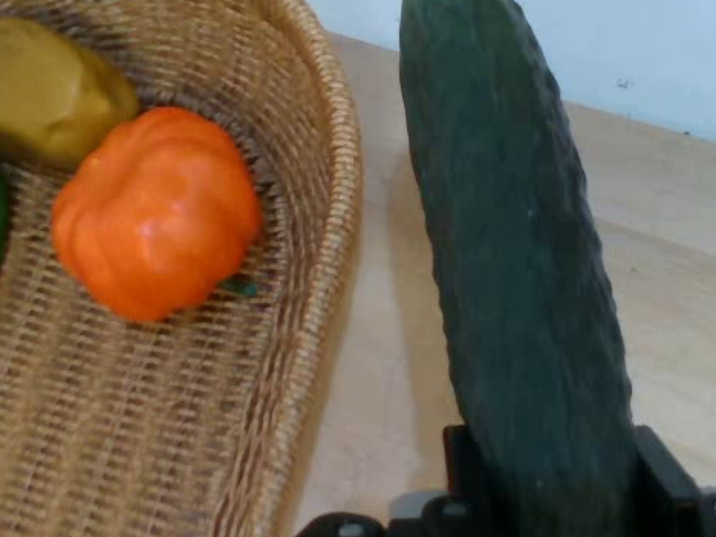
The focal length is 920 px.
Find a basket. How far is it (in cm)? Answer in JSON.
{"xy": [94, 464], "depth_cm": 37.8}
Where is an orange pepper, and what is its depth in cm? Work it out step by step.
Position in the image: (158, 216)
Edge pixels: (87, 289), (233, 143)
Size in pixels = √((233 - 87)² + (289 - 143)²) = 206 px
Real size ≈ 7.7 cm
Distance from the camera = focal length × real size / size in pixels = 920 × 7.7 / 206 = 34.4 cm
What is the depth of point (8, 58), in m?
0.380
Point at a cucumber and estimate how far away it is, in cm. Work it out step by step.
Position in the image: (542, 387)
Edge pixels: (441, 304), (605, 273)
Size in pixels = √((605 - 441)² + (304 - 273)²) = 167 px
Real size ≈ 3.1 cm
Distance from the camera = focal length × real size / size in pixels = 920 × 3.1 / 167 = 17.1 cm
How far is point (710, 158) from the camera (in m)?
0.369
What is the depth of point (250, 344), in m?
0.376
